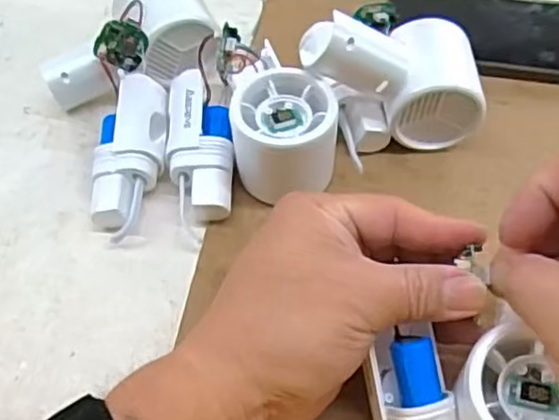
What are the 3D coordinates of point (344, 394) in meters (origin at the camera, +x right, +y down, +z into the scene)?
(0.031, 0.087, 0.317)

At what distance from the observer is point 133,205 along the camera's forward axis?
37.8 cm

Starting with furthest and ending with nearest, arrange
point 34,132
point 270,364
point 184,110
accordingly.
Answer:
1. point 34,132
2. point 184,110
3. point 270,364

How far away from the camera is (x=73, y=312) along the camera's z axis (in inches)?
14.02

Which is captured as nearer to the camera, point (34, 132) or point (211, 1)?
point (34, 132)

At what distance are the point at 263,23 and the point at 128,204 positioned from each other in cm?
18.8

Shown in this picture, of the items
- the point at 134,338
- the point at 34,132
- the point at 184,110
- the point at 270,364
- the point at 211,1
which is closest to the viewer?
the point at 270,364

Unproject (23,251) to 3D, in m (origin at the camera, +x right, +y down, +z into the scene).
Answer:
(-0.143, 0.023, 0.378)

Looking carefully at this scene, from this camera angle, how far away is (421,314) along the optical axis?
278 millimetres

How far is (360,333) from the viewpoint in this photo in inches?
10.49

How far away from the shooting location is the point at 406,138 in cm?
40.0

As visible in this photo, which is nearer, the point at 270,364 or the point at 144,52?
the point at 270,364

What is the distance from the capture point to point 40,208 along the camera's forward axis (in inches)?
15.63

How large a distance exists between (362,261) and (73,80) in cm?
23.9

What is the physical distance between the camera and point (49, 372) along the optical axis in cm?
33.5

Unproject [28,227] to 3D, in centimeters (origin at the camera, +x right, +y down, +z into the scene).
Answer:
(-14.5, 1.0, 38.9)

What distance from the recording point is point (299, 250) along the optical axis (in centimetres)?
27.4

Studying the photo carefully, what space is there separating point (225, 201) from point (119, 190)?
0.06m

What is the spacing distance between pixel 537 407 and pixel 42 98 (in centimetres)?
35.7

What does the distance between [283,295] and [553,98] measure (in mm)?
269

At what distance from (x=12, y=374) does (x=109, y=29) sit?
20.1cm

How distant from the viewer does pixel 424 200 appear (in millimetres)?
388

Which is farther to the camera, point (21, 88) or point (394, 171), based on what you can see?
point (21, 88)
